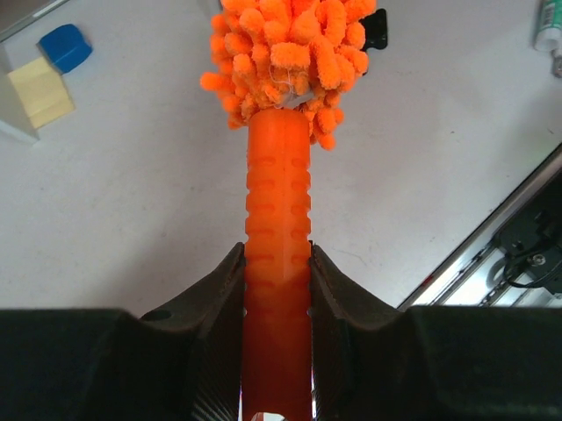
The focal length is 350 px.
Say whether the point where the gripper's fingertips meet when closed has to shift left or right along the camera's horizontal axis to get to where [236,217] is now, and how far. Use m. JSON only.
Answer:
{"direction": "left", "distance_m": 0.042}

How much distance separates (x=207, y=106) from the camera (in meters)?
0.37

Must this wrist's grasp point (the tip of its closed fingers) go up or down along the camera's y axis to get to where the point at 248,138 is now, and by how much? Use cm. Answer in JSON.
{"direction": "up", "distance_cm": 4.7}

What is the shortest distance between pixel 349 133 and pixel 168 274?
22.9cm

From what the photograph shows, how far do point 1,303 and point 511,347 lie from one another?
17.49 inches

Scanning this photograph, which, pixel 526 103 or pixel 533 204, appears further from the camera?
pixel 526 103

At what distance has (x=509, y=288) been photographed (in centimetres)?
30.3

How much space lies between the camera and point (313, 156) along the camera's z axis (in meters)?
0.35

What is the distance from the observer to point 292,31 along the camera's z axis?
0.385 feet

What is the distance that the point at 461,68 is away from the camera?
13.95 inches

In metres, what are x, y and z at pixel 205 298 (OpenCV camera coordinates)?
(-0.019, 0.022, 0.087)

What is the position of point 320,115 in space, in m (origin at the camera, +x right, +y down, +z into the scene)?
(0.016, -0.039, 0.143)

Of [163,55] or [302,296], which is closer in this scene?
[302,296]

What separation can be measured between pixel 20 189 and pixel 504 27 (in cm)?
54.7

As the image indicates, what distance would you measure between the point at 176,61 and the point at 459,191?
333 millimetres

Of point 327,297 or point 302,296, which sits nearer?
point 327,297

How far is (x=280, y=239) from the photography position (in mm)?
127

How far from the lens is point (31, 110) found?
0.39 m

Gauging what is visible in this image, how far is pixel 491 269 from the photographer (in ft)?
1.01

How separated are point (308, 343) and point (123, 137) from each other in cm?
33.5

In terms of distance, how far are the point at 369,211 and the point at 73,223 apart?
303 millimetres

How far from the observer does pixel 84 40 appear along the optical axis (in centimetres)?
39.2

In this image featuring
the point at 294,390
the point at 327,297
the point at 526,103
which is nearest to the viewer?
the point at 327,297

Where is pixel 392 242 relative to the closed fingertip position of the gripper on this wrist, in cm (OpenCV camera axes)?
(10.6, 1.3, 17.3)

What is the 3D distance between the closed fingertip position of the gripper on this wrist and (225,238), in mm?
197

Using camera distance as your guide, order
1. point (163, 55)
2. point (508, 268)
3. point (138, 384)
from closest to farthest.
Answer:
1. point (138, 384)
2. point (508, 268)
3. point (163, 55)

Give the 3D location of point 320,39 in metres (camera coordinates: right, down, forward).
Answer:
(0.013, -0.059, 0.118)
